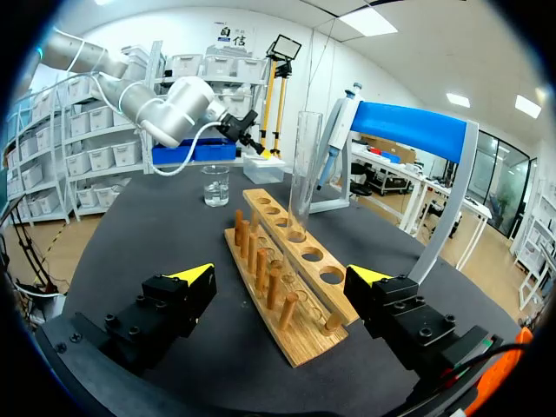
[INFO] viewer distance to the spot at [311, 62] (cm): 213.3
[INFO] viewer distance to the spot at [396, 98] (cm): 318.8
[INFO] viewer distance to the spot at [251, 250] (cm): 21.0
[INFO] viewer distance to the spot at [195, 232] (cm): 30.9
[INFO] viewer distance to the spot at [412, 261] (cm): 28.0
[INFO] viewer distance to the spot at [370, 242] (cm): 33.7
